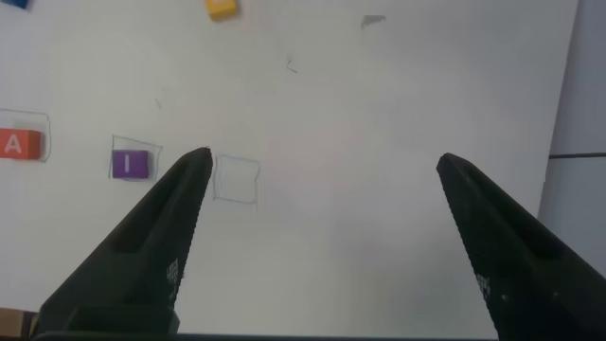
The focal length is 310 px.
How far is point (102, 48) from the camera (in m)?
0.322
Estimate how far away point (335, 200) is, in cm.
34.9
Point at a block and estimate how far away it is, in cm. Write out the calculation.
Pixel: (20, 141)
Edge pixels: (19, 159), (21, 129)
Apparent size = √((21 - 19)² + (159 - 129)²) = 30 px
True size ≈ 2.9 cm
Depth = focal length × true size / apparent size = 310 × 2.9 / 30 = 30.0 cm
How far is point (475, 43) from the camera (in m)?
0.353
